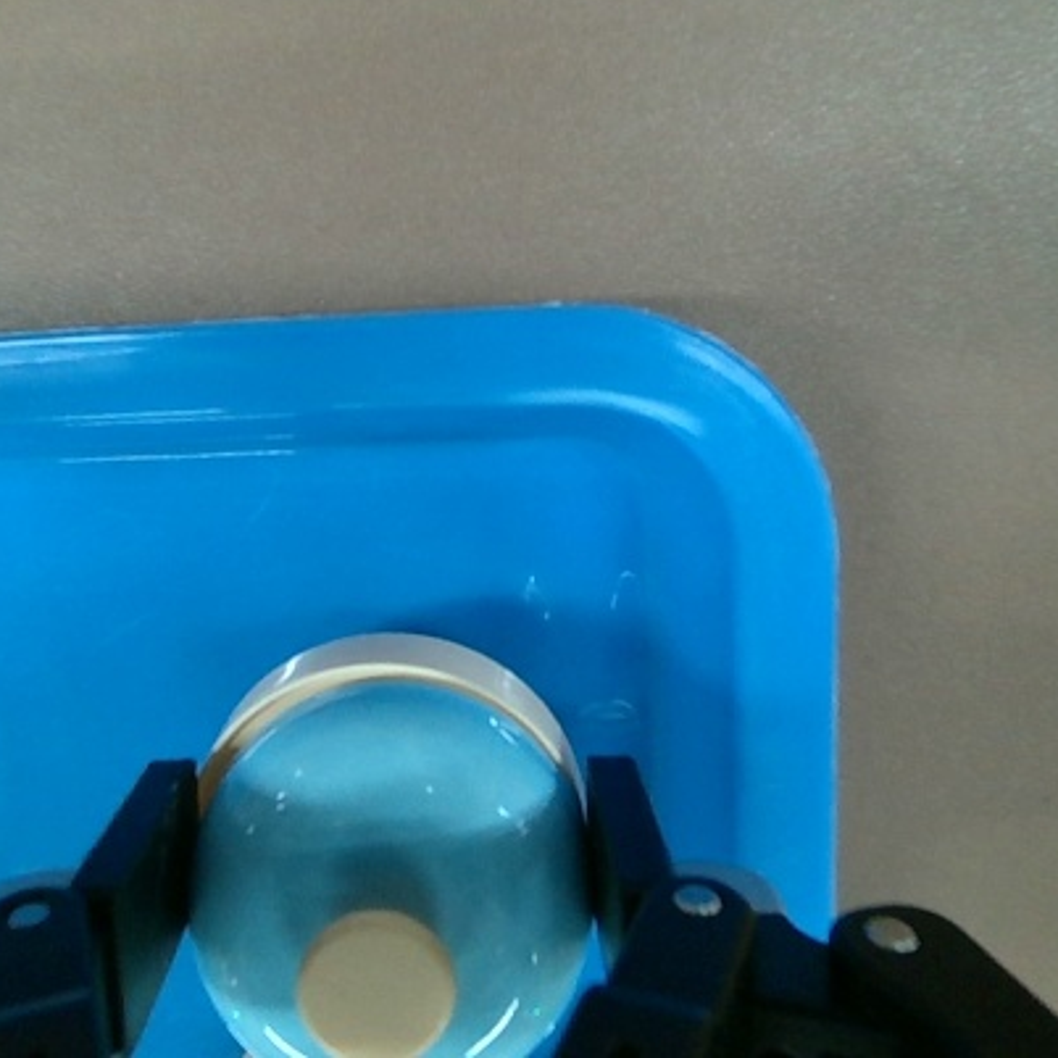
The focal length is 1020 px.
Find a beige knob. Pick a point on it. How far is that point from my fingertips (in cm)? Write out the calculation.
Where the fingertips would meet: at (389, 801), depth ~ 16.4 cm
Beige knob: at (377, 977), depth ~ 12.5 cm
Forward = object depth - fingertip depth = 12.5 - 16.4 = -3.9 cm
Right of the fingertips ~ 0.1 cm
Down from the fingertips ~ 0.8 cm
Total distance = sqrt(forward**2 + right**2 + down**2) = sqrt((-3.9)**2 + 0.1**2 + 0.8**2) = 4.0 cm
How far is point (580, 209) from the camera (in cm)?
16.9
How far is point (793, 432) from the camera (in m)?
0.141
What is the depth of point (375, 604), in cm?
18.0
